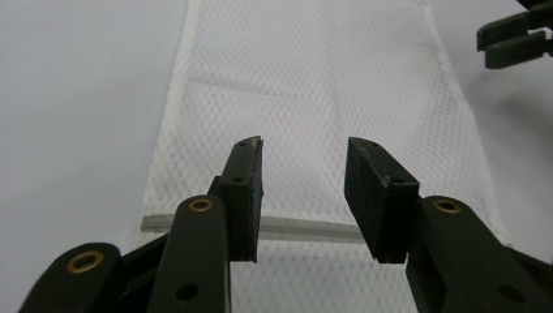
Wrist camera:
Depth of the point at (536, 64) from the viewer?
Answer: Its depth is about 36.4cm.
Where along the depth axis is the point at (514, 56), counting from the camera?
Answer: About 24.7cm from the camera.
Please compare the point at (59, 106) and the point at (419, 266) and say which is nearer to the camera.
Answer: Should be the point at (419, 266).
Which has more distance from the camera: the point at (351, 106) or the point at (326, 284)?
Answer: the point at (351, 106)
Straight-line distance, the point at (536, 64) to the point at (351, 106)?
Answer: They're about 29.7cm apart.
